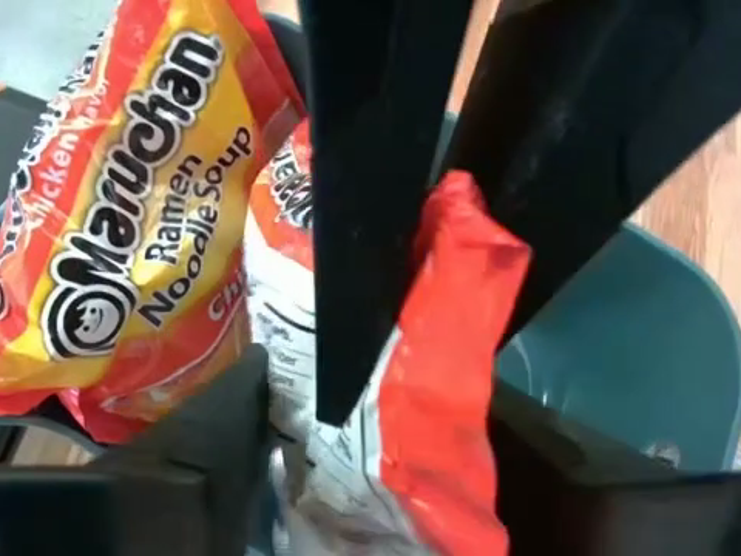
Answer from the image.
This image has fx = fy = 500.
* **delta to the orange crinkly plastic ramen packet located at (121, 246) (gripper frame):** Left by 0.056 m; up by 0.022 m; forward by 0.022 m
